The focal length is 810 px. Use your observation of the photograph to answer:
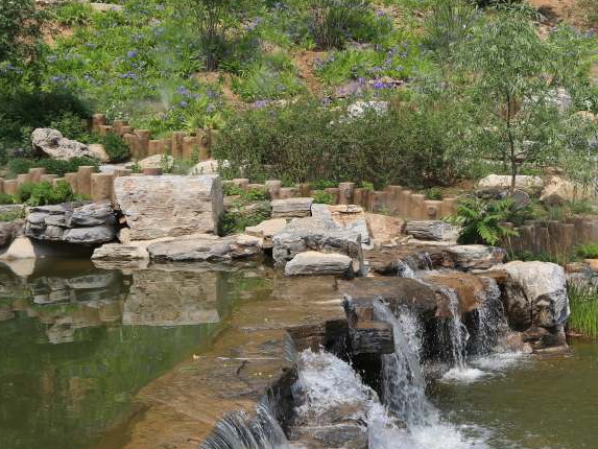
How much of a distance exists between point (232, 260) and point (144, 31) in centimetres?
823

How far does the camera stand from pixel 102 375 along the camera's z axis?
18.3ft

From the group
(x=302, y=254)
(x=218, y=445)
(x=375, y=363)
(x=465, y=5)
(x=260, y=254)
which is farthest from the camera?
(x=465, y=5)

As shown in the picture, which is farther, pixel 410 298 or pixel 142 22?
pixel 142 22

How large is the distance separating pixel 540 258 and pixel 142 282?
4162mm

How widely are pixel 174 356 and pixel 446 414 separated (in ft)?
6.81

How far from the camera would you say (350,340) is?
6.19 metres

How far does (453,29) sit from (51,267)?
9458 millimetres

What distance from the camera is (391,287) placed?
7027 mm

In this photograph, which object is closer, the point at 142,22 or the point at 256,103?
the point at 256,103

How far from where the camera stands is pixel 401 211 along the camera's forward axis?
31.5 ft

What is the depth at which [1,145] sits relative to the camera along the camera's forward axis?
38.4 feet

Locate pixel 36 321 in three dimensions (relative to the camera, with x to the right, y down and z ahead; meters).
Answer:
(-2.23, 0.82, 7.14)

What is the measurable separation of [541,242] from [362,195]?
227cm

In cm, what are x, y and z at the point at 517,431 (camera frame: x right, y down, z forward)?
(155, 147, 571)

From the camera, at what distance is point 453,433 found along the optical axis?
577 centimetres

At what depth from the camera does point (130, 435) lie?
430cm

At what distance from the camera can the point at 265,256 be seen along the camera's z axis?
30.3ft

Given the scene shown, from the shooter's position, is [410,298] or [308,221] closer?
[410,298]

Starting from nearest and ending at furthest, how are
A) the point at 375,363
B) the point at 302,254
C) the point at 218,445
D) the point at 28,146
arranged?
the point at 218,445, the point at 375,363, the point at 302,254, the point at 28,146

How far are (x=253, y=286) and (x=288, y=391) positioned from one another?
2.79 metres

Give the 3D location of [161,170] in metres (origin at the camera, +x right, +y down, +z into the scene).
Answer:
(-1.75, -0.69, 10.52)

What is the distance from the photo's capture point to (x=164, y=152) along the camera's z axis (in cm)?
1162
